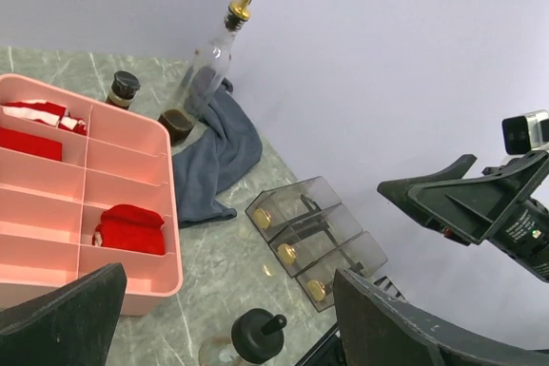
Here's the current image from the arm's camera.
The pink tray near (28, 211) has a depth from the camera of 446 millimeters.
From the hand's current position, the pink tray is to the left.
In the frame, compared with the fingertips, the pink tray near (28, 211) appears higher.
